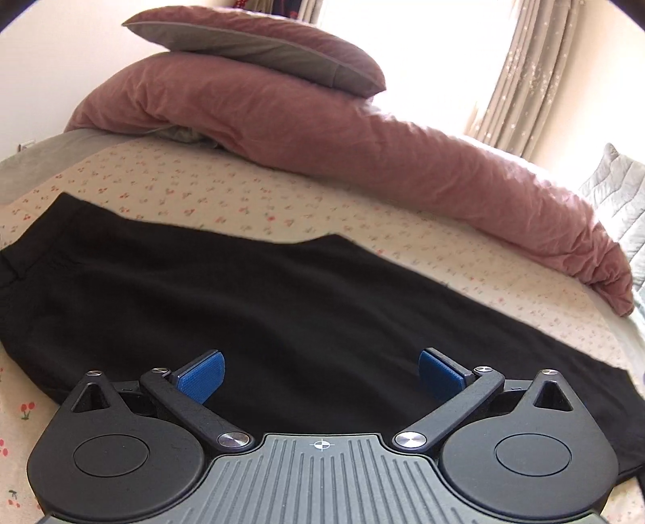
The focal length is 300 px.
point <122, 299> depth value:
20.7 cm
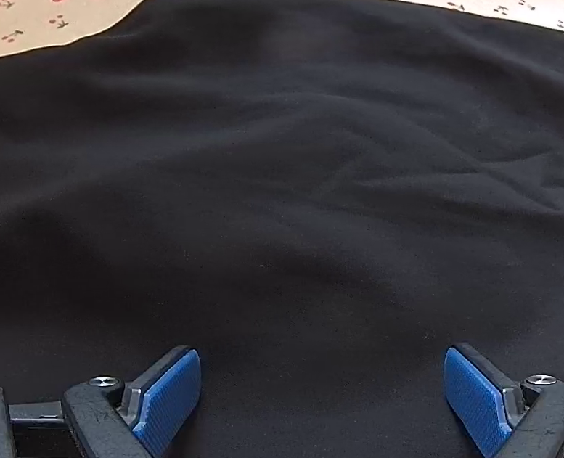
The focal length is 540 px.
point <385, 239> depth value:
18.6 cm
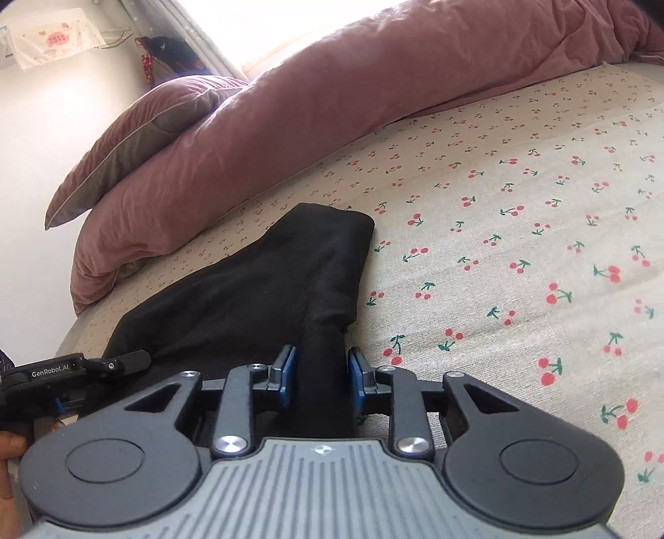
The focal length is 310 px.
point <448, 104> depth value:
36.1 cm
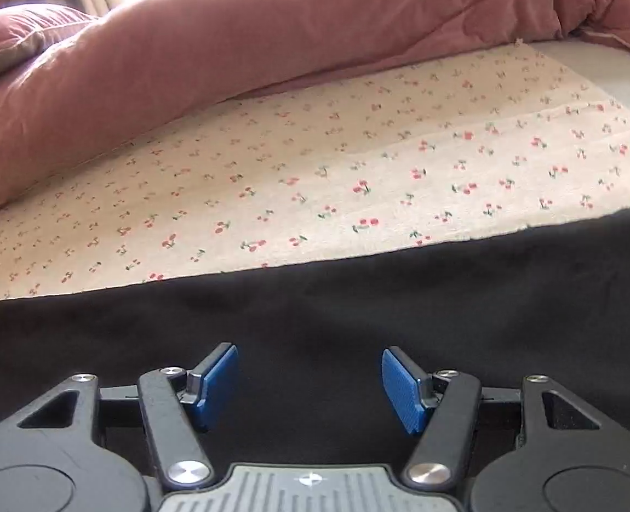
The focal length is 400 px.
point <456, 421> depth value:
7.1 cm
